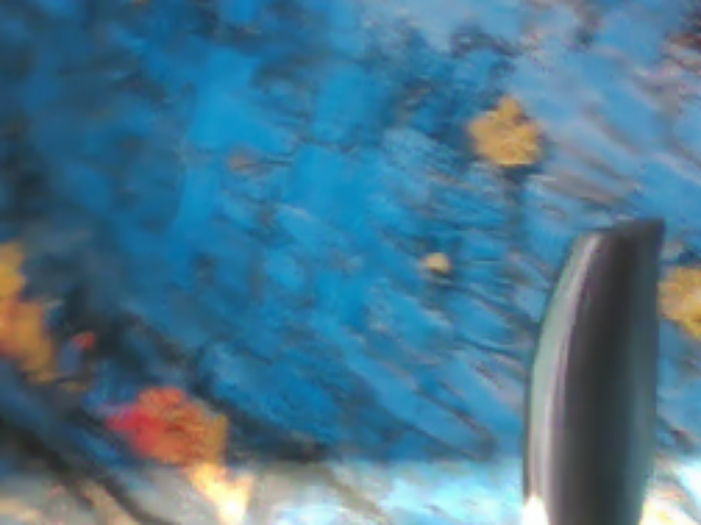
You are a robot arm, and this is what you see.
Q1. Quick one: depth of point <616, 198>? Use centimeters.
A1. About 39.9 centimeters.

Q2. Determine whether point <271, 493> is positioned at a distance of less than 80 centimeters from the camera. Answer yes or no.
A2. Yes.

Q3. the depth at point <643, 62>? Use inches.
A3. About 15.4 inches.

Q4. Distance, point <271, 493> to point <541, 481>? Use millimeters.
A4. About 189 millimeters.

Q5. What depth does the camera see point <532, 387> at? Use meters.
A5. About 0.328 meters.

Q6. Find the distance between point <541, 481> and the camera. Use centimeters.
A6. About 32.3 centimeters.

